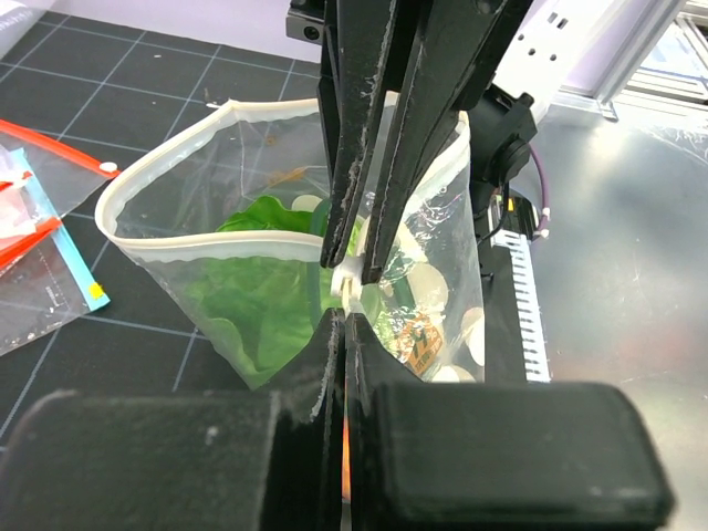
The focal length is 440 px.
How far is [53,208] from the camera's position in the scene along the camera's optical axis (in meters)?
0.403

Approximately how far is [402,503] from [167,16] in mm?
764

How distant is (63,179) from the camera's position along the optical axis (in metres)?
0.430

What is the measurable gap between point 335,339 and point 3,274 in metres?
0.396

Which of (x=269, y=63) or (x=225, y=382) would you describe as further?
(x=269, y=63)

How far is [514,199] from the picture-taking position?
526 mm

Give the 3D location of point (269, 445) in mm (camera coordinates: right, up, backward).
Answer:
(-6, -13, -33)

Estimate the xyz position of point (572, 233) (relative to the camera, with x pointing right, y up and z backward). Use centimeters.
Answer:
(25.5, 4.0, -50.6)

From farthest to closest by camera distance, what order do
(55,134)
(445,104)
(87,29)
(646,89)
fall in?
(646,89) > (87,29) > (55,134) > (445,104)

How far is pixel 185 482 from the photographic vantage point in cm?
3.0

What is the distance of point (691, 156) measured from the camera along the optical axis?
63.4 cm

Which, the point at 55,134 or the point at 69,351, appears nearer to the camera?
the point at 69,351

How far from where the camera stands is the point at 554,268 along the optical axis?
471mm

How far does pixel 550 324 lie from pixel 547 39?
25.9 centimetres

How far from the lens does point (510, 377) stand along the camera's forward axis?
0.389 m

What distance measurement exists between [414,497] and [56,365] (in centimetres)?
39.6

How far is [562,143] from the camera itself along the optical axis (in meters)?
0.605

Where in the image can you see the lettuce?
(249, 282)
